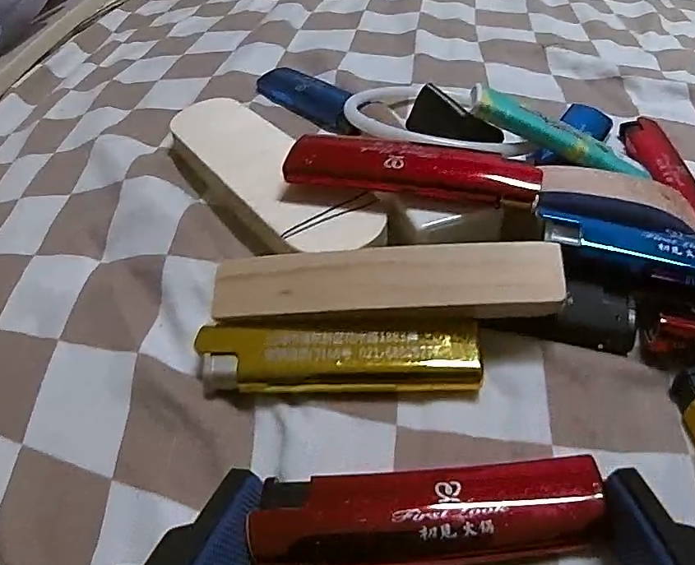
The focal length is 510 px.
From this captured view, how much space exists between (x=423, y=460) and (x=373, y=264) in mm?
53

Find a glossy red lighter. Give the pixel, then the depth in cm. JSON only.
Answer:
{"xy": [434, 524], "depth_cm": 9.6}

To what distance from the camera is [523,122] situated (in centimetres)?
16.8

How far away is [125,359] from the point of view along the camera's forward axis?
0.475 feet

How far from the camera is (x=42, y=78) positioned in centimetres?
33.7

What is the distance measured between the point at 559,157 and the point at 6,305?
223 mm

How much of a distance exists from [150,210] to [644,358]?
0.579ft

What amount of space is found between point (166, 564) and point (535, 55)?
0.306 m

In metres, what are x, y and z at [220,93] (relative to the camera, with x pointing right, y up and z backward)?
(-0.072, 0.104, -0.259)

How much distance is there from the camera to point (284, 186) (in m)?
0.171

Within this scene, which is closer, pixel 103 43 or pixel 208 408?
pixel 208 408

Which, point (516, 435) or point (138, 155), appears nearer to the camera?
point (516, 435)

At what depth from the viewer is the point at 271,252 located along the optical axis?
162 millimetres

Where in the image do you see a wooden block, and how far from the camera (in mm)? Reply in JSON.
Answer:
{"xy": [389, 289], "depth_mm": 131}

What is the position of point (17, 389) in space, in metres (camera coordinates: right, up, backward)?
(-0.115, -0.032, -0.144)

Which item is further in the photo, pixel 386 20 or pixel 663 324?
pixel 386 20

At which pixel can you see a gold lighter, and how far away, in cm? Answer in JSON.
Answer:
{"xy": [344, 359], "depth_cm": 12.9}

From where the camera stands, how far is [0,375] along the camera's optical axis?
14.9 centimetres

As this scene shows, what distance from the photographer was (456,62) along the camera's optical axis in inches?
10.45

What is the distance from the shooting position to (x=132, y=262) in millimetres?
172
